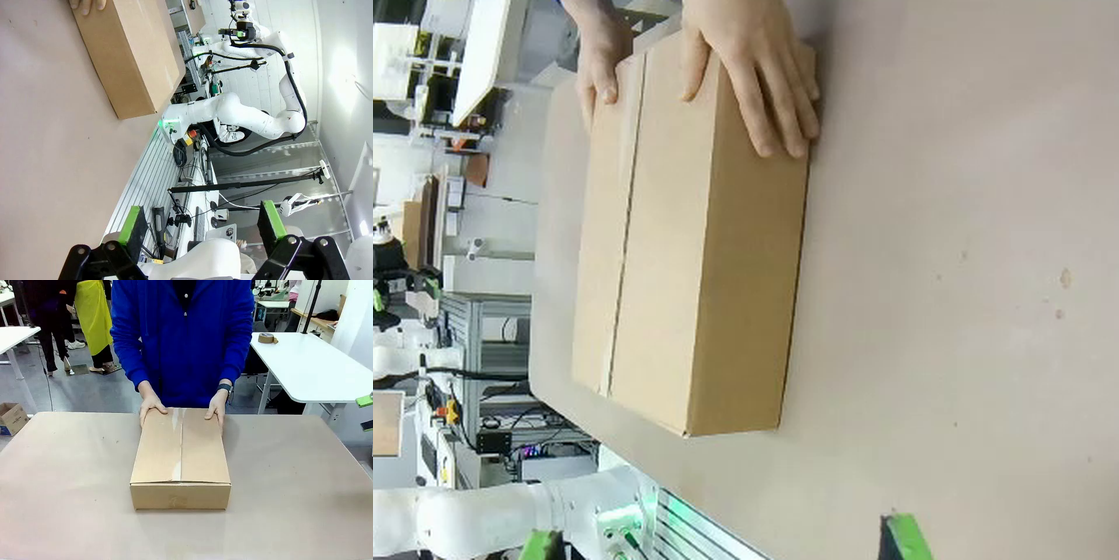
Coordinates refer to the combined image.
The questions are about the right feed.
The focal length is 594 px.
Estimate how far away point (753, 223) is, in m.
0.473
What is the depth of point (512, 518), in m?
0.892
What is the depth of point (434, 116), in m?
4.474
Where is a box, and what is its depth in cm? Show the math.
Position in the image: (695, 241)
Opposite edges: (671, 432), (710, 60)
Apparent size = √((710 - 671)² + (432 - 60)²) = 374 px
Real size ≈ 30.8 cm
Distance = focal length × real size / apparent size = 594 × 30.8 / 374 = 48.9 cm
